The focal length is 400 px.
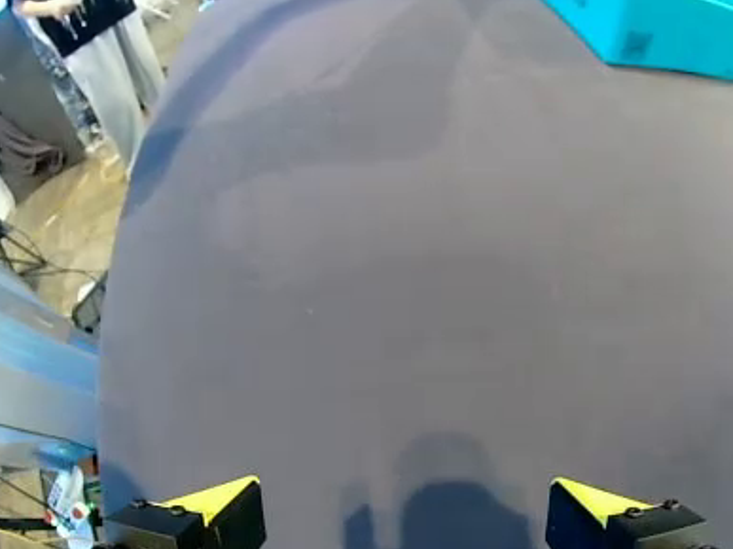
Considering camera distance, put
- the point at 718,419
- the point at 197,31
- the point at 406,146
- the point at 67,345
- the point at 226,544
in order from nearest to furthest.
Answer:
the point at 226,544
the point at 718,419
the point at 406,146
the point at 67,345
the point at 197,31

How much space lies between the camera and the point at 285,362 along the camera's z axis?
30.1 centimetres

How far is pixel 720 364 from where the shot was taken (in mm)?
226

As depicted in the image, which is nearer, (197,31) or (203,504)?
(203,504)

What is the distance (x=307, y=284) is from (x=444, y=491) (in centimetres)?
19.3

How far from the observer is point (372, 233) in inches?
13.33

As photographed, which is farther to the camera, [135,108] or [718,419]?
[135,108]

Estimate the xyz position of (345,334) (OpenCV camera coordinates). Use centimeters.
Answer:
(-1.6, 4.5, 30.1)

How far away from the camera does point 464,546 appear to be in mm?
214

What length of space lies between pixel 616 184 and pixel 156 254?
1.531 ft

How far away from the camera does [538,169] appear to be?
1.117 feet

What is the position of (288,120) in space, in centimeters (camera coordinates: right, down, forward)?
(-9.2, -18.2, 43.7)

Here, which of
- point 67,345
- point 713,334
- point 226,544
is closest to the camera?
point 226,544

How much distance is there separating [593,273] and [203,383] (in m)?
0.34

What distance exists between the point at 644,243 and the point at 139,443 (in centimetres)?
48.5

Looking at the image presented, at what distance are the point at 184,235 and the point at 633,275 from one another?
42.5 cm

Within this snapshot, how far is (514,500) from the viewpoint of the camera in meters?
0.22

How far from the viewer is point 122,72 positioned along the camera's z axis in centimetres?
123.6

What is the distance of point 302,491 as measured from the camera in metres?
0.25

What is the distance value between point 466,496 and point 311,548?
0.387 ft

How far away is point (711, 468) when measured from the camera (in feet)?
0.63

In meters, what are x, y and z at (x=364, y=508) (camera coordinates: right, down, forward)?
(-0.004, 0.159, 0.240)

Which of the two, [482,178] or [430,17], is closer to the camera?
[482,178]
